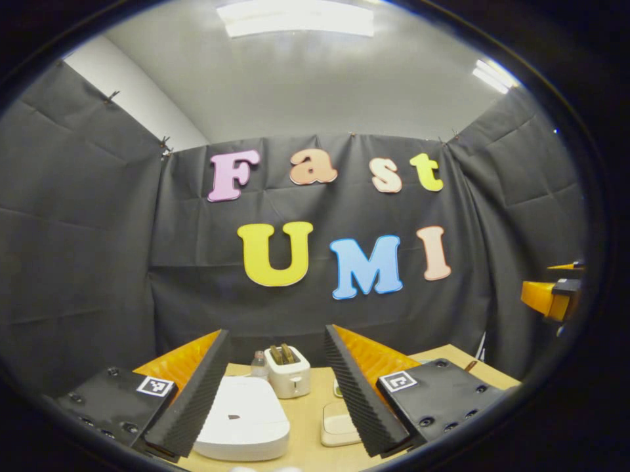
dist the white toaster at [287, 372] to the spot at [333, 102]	117.3 inches.
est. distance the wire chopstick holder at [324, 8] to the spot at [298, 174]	Not in the image.
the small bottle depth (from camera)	24.4 inches.
